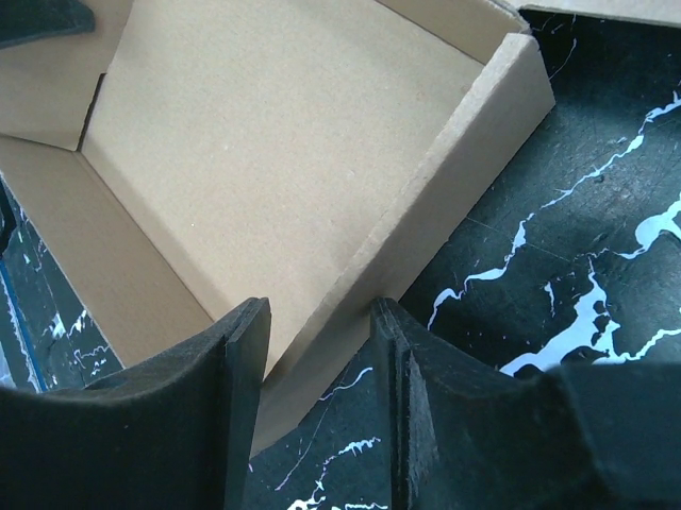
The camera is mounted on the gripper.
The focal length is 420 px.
How far from the camera would you say the spot at pixel (69,167) is? (in mm)
Answer: about 290 mm
Judging by depth only, is the spot at pixel (105,303) nearer to the viewer than the spot at pixel (532,142)?
Answer: no
What distance is the spot at pixel (557,281) from the camera at? (in mm)
Answer: about 143 mm
Need to know how much deeper the spot at pixel (334,256) is than the spot at pixel (617,279). (in mm)
Answer: about 54 mm
Roughly how far is the spot at pixel (532,142) from the spot at pixel (69,167) in the actual scene? (in mm)
Answer: about 295 mm
